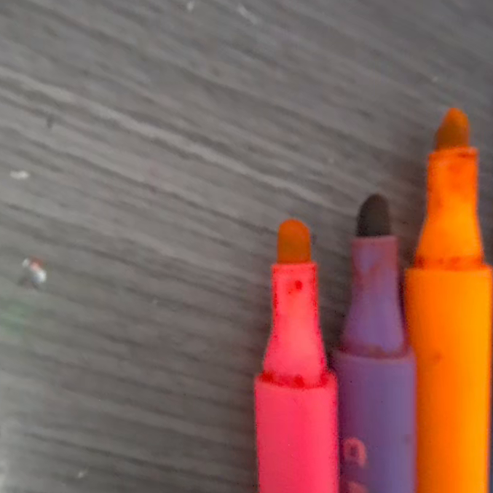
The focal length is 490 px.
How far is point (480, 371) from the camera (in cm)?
9.0
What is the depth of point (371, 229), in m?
0.091
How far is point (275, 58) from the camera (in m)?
0.087
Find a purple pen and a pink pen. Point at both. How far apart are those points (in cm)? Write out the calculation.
Purple pen: at (376, 368), depth ≈ 8.5 cm
Pink pen: at (293, 389), depth ≈ 8.3 cm
Offset across the image ≈ 1.5 cm
Depth offset = 8.5 − 8.3 = 0.2 cm
Distance = √(offset across the image² + depth offset²) = √(1.5² + 0.2²) = 1.5 cm
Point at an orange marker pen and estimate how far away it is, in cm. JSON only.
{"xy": [449, 285], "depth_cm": 8.7}
